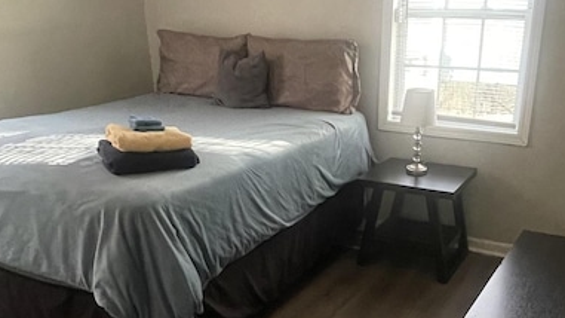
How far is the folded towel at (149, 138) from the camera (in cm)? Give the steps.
Edges: (104, 138), (192, 141)
Actual size ≈ 35.1 cm
Size in the image = sqrt((192 - 104)^2 + (141 - 138)^2) = 88 px
Focal length ≈ 560 px
Distance = focal length * actual size / size in the image = 560 * 35.1 / 88 = 223.4 cm
